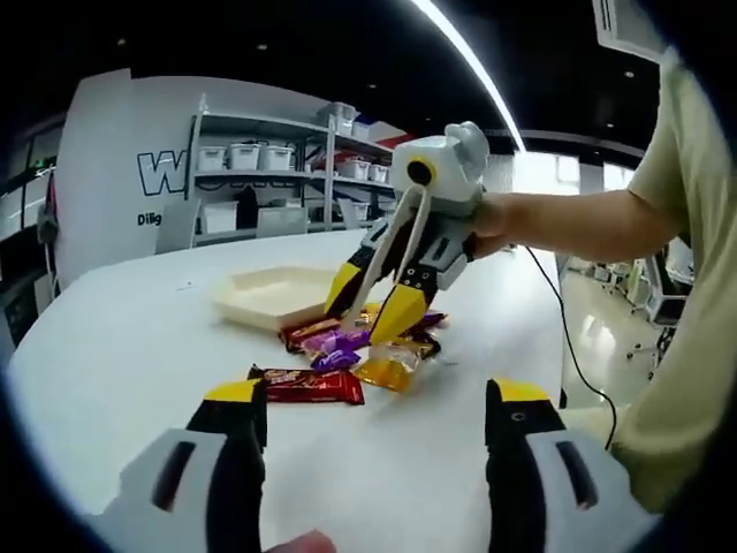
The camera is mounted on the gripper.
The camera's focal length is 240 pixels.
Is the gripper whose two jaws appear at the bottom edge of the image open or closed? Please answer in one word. Open
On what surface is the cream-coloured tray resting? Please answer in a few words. On the white table
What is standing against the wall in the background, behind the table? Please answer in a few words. A metal shelving unit
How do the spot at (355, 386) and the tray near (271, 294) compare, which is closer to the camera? Pretty sure it's the spot at (355, 386).
